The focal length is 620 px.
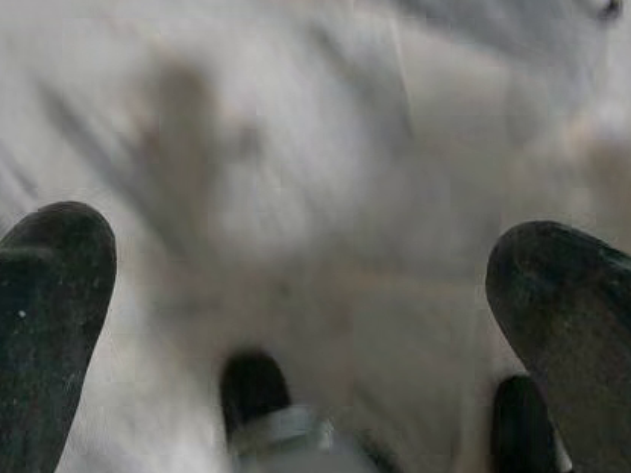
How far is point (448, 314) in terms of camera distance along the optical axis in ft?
2.263

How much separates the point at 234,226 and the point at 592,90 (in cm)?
45.9

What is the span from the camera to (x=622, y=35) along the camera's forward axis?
2.540 feet

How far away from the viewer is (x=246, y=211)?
65.8 cm

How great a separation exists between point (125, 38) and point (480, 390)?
1.781ft

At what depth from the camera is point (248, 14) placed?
2.224ft

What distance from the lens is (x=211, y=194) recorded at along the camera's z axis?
65.3 cm

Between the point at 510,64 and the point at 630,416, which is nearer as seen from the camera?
the point at 630,416

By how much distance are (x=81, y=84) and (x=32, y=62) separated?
0.192ft

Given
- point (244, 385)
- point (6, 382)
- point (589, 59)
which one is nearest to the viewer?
point (6, 382)

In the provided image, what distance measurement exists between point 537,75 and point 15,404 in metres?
0.766

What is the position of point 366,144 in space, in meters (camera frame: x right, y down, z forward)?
(0.056, -0.103, 0.688)

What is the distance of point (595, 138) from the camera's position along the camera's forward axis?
0.745m

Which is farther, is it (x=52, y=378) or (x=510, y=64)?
(x=510, y=64)

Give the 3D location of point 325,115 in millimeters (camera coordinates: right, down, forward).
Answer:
(11, -135, 682)

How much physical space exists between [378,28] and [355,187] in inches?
7.50

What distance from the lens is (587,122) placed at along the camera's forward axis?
0.746 metres

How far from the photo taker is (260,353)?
2.129 ft

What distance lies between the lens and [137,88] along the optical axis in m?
0.649

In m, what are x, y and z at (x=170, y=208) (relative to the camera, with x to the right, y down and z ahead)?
(-0.154, -0.030, 0.645)

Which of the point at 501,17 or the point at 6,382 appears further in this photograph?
the point at 501,17

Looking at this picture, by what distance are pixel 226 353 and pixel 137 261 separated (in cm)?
13.4

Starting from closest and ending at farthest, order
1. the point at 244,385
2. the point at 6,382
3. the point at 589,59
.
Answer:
the point at 6,382 < the point at 244,385 < the point at 589,59
